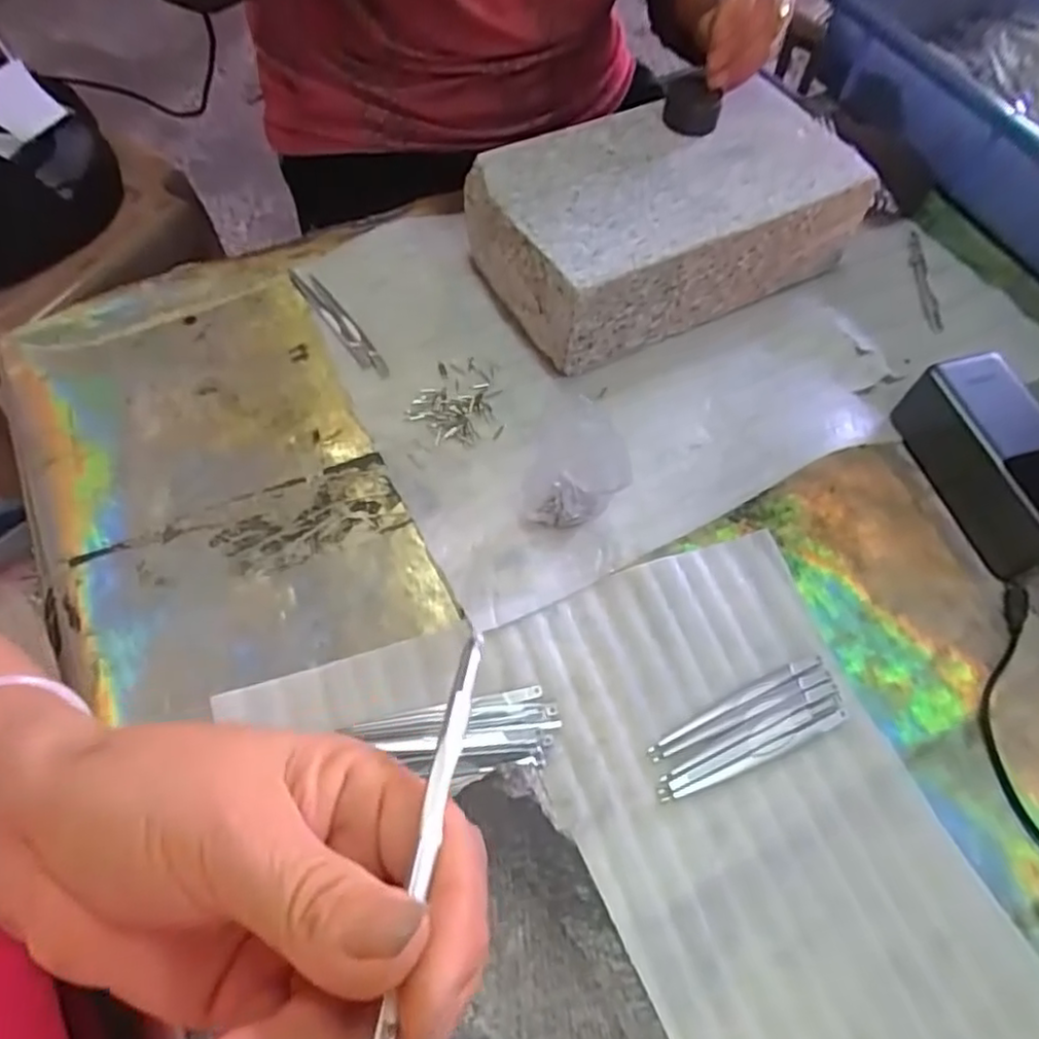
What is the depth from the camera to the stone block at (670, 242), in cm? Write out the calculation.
Edge pixels: (487, 284), (842, 141)
True span across the view ≈ 26.9 cm
Span in pixels = √((842 − 487)² + (284 − 141)²) = 383 px
Focal length ≈ 690 px
Depth = focal length × true span / span in pixels = 690 × 26.9 / 383 = 48.5 cm
